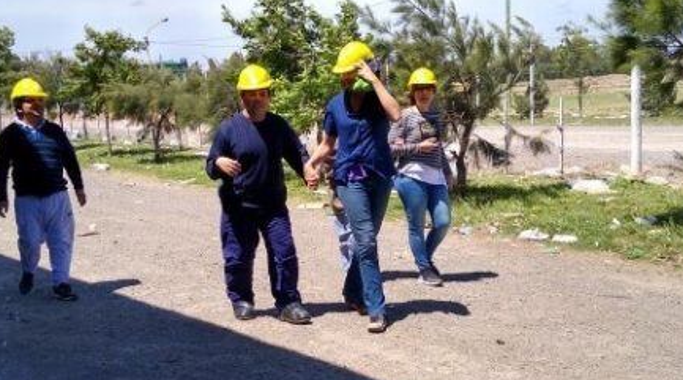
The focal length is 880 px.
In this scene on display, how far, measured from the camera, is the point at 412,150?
737cm

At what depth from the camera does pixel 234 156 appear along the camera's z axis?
628 centimetres

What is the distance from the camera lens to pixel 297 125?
15.2 meters

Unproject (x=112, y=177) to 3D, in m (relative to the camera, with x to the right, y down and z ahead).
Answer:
(-4.88, -0.27, 18.83)

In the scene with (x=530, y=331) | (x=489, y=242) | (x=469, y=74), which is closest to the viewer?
(x=530, y=331)

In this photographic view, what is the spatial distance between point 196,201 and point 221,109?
6.25 meters

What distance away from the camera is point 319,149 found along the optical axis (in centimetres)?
621

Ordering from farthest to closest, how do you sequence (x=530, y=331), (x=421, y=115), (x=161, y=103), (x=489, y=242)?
(x=161, y=103)
(x=489, y=242)
(x=421, y=115)
(x=530, y=331)

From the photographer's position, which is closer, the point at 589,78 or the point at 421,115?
the point at 421,115

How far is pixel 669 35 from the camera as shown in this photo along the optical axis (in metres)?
9.67

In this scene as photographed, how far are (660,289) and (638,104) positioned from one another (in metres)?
6.12

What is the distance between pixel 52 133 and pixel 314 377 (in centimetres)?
347

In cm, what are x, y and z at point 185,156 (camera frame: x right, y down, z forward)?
(-402, -85, 2270)

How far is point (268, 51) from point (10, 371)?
12.3 m

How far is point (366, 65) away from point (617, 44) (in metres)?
5.03

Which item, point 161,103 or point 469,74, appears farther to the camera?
point 161,103

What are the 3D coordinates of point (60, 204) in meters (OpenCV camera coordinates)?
(-2.32, 0.12, 7.28)

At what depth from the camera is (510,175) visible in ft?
49.8

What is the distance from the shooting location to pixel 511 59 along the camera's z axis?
496 inches

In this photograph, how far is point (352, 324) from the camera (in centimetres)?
632

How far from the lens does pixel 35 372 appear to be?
5.37 metres

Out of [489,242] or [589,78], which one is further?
[589,78]

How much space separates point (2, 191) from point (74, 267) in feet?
5.42
